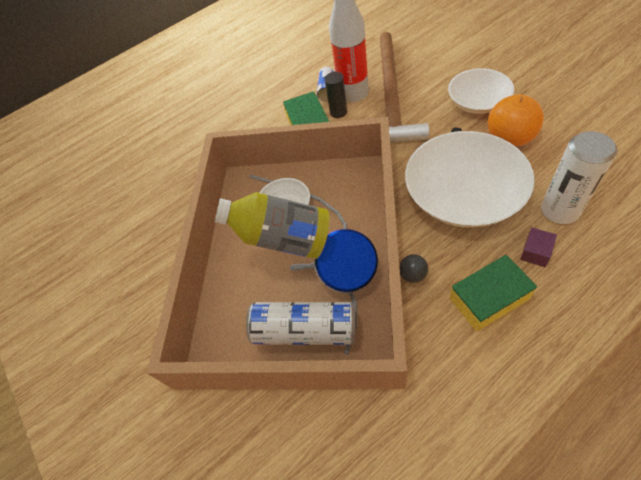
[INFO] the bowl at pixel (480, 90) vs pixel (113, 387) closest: Pixel (113, 387).
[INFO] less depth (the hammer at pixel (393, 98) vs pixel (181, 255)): Pixel (181, 255).
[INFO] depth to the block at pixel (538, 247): 57.9 cm.
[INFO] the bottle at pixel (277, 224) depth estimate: 52.6 cm.
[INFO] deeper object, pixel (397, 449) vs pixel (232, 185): Pixel (232, 185).
